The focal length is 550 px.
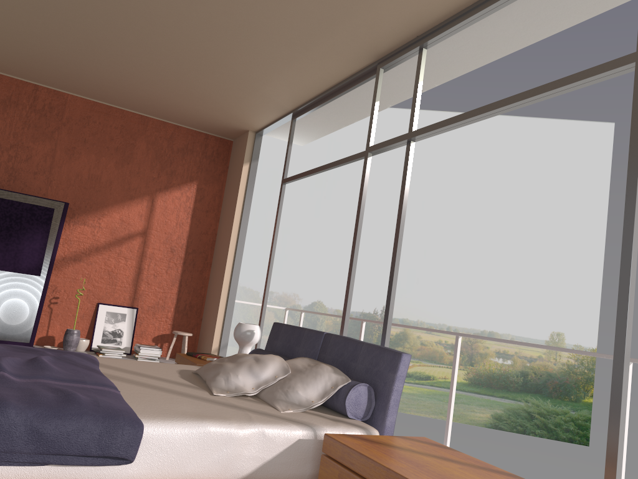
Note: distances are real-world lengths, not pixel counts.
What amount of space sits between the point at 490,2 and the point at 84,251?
507 centimetres

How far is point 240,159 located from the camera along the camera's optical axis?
22.5 ft

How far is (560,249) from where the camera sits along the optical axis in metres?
21.9

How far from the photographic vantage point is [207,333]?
6.72 meters

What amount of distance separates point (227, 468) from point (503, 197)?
22.1m

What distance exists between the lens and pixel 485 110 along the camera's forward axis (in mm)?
3259

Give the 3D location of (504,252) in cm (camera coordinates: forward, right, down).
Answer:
(2234, 752, 52)

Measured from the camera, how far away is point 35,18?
15.3 feet

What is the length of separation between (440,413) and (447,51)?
1987 centimetres

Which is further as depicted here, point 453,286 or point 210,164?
point 453,286

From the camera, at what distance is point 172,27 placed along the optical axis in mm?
4447

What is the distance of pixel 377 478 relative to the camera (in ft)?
6.65

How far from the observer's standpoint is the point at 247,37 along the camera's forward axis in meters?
4.42

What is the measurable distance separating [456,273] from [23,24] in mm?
19834

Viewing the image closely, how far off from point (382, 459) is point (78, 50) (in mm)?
4739

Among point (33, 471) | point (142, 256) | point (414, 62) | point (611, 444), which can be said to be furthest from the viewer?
point (142, 256)

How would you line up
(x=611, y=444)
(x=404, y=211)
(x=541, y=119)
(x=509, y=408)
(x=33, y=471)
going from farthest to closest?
1. (x=541, y=119)
2. (x=509, y=408)
3. (x=404, y=211)
4. (x=611, y=444)
5. (x=33, y=471)

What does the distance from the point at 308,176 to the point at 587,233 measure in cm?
1964

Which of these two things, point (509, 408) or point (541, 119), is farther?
point (541, 119)

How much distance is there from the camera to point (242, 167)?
675cm

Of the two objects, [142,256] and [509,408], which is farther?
[509,408]

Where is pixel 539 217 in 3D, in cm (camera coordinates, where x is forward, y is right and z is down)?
(2229, 891, -87)

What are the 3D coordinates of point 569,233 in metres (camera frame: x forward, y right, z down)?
(21.98, 9.98, -0.24)
